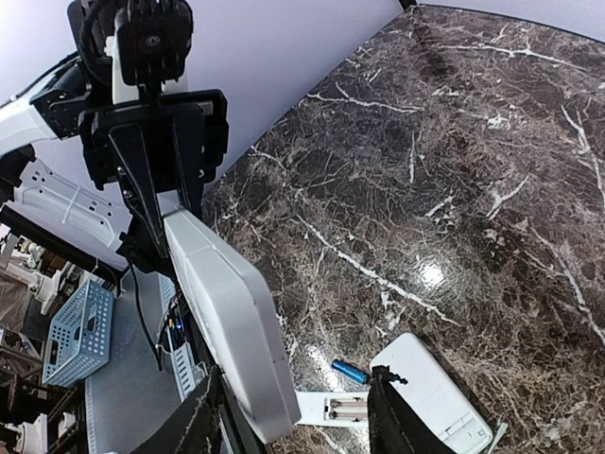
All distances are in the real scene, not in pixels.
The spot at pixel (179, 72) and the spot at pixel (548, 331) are 33.7 centimeters apart.
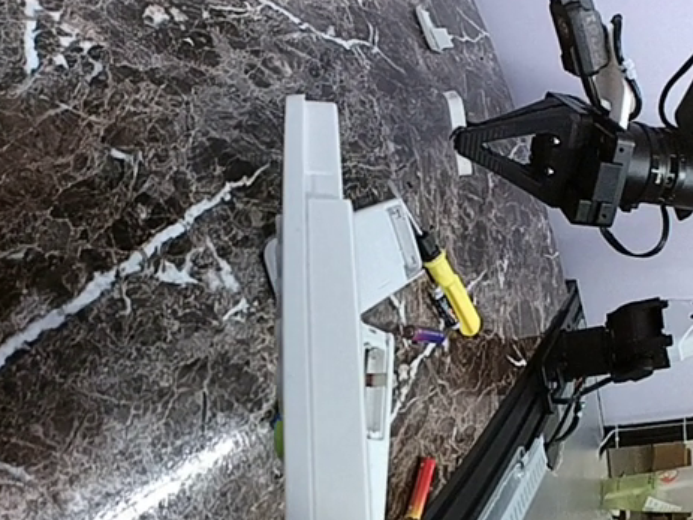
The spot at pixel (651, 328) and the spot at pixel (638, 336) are 1.9 centimeters apart.
